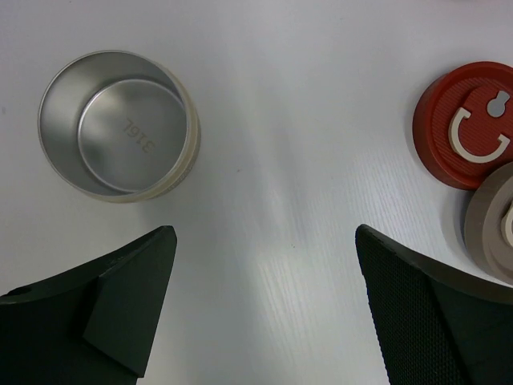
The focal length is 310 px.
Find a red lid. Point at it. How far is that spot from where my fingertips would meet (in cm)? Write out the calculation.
Where the fingertips would meet: pixel (262, 233), depth ≈ 14.9 cm
Red lid: pixel (463, 112), depth ≈ 27.9 cm
Forward = object depth - fingertip depth = 27.9 - 14.9 = 13.0 cm
Right of the fingertips ≈ 18.2 cm
Down from the fingertips ≈ -9.1 cm
Distance = √(forward² + right² + down²) = √(13.0² + 18.2² + (-9.1)²) = 24.1 cm
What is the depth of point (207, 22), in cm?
28.5
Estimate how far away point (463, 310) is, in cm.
6.7
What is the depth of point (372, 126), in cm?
29.2
